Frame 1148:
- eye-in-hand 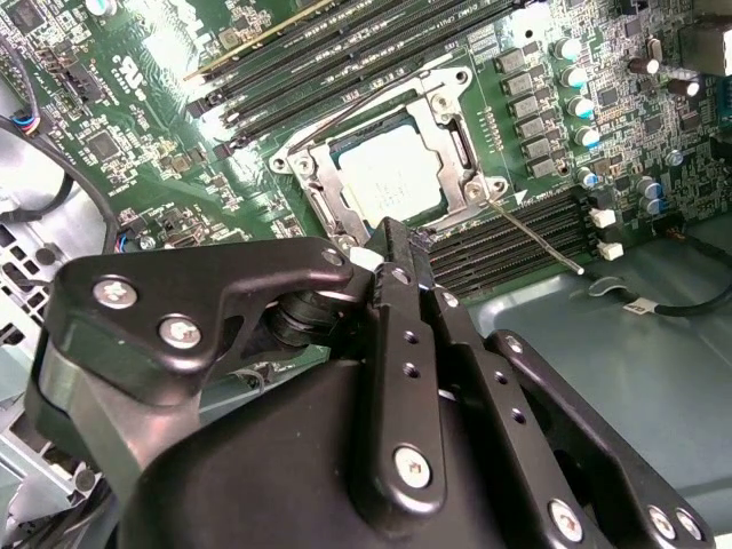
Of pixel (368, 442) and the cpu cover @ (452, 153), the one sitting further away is the cpu cover @ (452, 153).
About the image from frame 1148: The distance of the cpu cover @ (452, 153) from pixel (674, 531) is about 17 cm.
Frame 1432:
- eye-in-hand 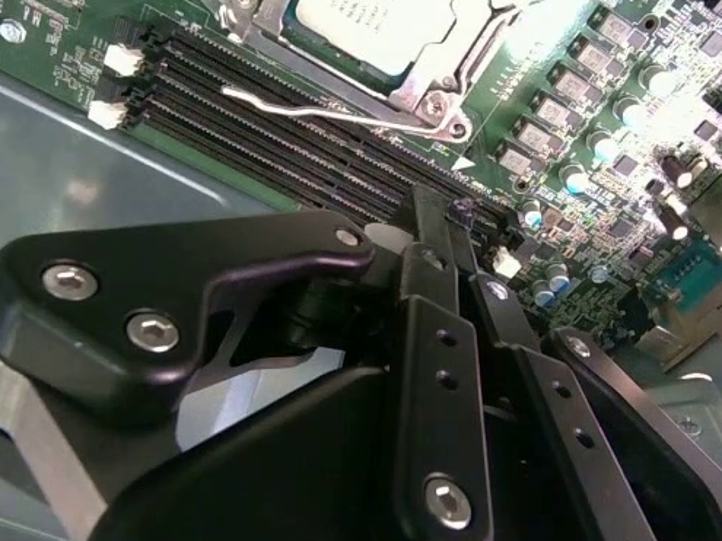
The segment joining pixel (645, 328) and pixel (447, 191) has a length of 9 cm.
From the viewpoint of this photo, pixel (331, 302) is 11 cm away.
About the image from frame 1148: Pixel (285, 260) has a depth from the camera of 10 cm.
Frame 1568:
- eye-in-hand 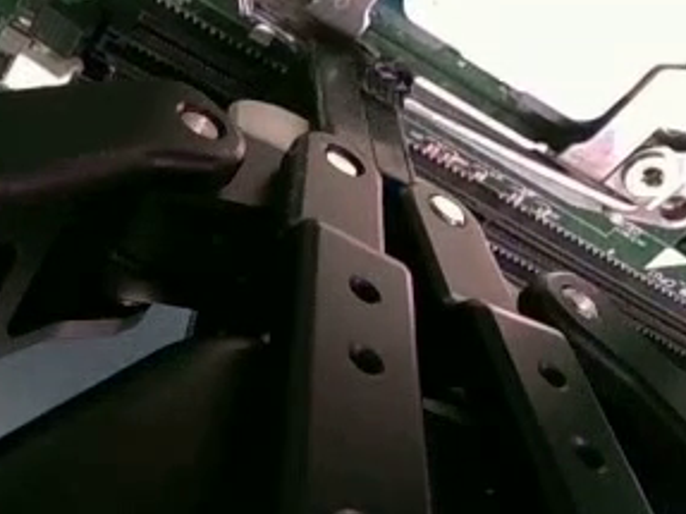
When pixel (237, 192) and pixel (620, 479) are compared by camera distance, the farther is pixel (237, 192).
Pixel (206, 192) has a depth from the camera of 11 cm.
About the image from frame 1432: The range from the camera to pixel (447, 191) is 21 cm.
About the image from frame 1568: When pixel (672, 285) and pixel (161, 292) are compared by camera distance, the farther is pixel (672, 285).
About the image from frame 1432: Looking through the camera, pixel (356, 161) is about 21 cm away.
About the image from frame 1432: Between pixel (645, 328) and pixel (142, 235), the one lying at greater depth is pixel (645, 328).
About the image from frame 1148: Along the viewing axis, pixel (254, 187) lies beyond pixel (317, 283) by 12 cm.
